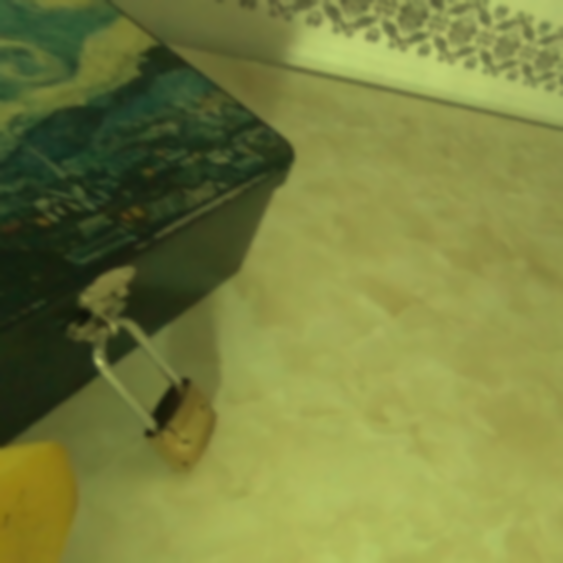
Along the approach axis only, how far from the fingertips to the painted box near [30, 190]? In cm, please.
12.0 centimeters
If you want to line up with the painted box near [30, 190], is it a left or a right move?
left
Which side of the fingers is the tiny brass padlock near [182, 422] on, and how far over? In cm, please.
left 7.2 centimeters
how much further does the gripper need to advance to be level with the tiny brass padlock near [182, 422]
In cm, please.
11.3 centimeters
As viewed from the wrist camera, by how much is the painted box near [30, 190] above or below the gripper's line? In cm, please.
up 0.8 centimeters
